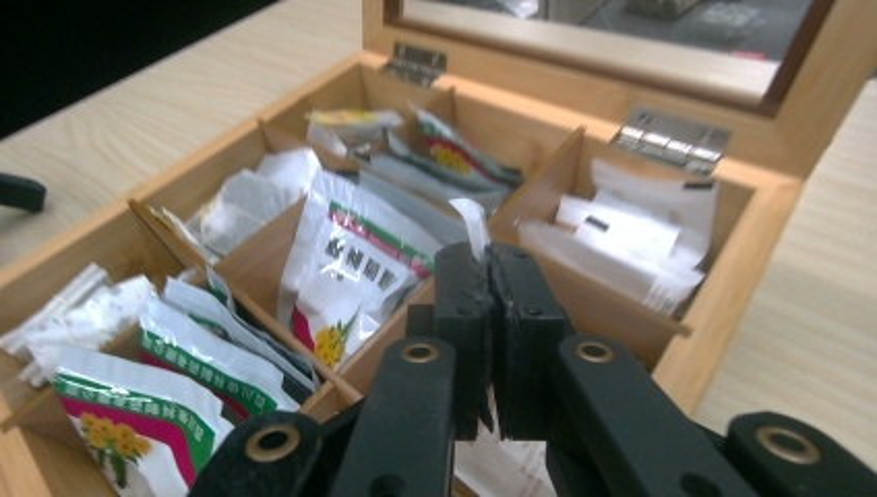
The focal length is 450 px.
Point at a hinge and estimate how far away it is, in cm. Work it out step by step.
Pixel: (685, 143)
Edges: (627, 124), (721, 155)
Size in the image = sqrt((721 - 627)^2 + (155 - 124)^2) = 99 px
Physical size ≈ 3.7 cm
Depth = focal length * physical size / size in the image = 450 * 3.7 / 99 = 16.8 cm
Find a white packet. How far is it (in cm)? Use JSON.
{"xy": [149, 425], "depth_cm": 13.4}
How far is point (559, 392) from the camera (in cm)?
7.0
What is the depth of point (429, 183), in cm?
16.9
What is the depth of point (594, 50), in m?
0.375
